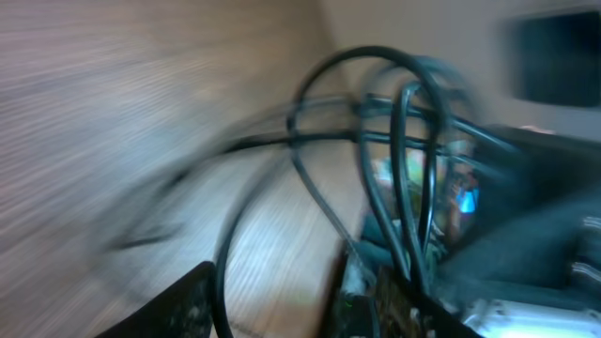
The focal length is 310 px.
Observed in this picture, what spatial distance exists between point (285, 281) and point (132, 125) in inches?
10.22

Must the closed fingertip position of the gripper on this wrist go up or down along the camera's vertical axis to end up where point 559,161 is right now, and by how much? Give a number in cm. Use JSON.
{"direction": "up", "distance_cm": 3.7}

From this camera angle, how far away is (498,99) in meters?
0.724

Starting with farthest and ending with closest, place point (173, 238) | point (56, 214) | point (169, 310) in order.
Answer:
1. point (173, 238)
2. point (56, 214)
3. point (169, 310)

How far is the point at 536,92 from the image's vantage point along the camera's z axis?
13.3cm

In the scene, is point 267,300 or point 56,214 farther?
point 267,300

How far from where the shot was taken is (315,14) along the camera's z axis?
67.7cm

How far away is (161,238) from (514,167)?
0.778ft

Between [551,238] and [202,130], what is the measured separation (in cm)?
27.7

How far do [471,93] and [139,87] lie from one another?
0.743 metres

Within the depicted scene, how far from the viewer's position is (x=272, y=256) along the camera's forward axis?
0.373m

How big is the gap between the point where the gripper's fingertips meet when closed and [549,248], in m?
0.096

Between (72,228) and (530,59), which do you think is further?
(72,228)

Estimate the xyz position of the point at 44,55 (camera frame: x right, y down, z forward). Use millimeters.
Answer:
(-161, -72, 189)

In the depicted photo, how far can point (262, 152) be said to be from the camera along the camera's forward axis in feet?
1.288

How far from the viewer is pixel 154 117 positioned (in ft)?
0.836

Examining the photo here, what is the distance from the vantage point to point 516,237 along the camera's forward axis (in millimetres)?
108

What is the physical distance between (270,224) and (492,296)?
29.1cm

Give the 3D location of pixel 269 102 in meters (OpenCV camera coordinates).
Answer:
(-0.044, -0.095, 0.432)

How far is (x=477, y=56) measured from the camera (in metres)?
0.691

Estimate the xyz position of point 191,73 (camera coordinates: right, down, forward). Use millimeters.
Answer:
(-110, -96, 302)

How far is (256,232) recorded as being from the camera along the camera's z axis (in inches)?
13.92

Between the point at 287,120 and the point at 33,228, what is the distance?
35.0 centimetres

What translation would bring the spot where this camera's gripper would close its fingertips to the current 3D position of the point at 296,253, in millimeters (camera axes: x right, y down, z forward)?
(-6, 82, 330)

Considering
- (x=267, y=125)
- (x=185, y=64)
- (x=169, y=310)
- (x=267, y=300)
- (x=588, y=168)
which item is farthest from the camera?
(x=267, y=125)

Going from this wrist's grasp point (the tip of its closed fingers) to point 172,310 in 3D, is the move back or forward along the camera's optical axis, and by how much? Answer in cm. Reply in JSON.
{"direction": "back", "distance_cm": 3.2}

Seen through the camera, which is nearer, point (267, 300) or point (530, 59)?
point (530, 59)
